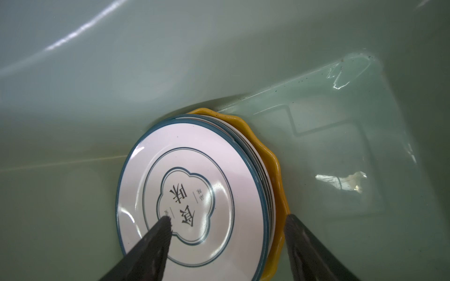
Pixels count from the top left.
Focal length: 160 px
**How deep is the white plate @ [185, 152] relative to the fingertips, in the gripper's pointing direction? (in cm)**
approximately 8.2 centimeters

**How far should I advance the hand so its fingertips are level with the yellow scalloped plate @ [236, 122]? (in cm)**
approximately 9.3 centimeters

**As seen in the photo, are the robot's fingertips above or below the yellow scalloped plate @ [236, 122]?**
below

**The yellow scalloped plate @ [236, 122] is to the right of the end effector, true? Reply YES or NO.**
YES

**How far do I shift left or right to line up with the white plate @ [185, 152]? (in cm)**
left by 4.3 centimeters

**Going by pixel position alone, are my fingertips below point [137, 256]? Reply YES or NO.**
NO

